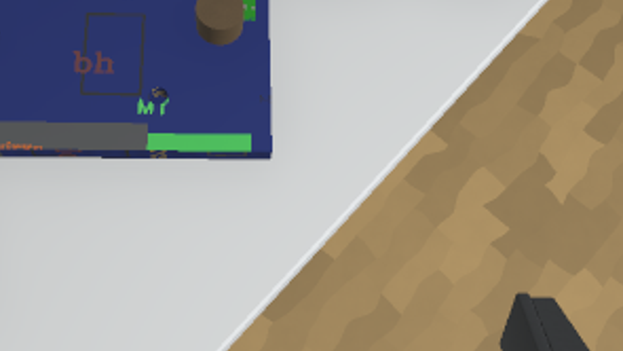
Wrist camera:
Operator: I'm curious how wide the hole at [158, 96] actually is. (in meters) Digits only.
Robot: 0.011
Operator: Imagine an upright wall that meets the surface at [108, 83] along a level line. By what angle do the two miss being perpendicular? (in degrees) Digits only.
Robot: 0
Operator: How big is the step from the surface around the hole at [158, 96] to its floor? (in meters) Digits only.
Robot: 0.011
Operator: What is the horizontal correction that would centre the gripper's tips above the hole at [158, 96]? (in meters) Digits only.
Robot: 0.167
